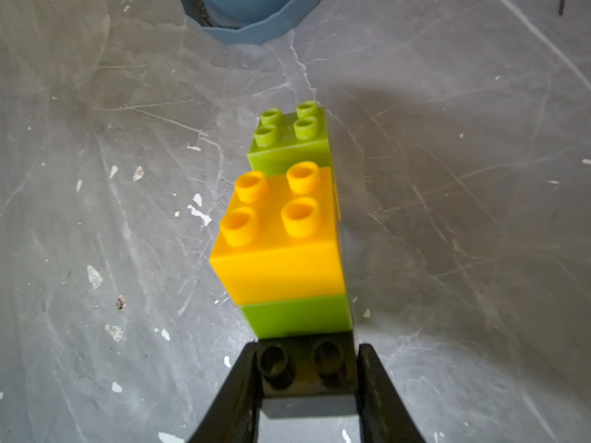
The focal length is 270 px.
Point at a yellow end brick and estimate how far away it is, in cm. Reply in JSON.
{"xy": [275, 255], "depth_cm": 6.7}
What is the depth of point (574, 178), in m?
0.136
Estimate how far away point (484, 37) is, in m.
0.158
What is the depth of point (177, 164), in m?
0.216
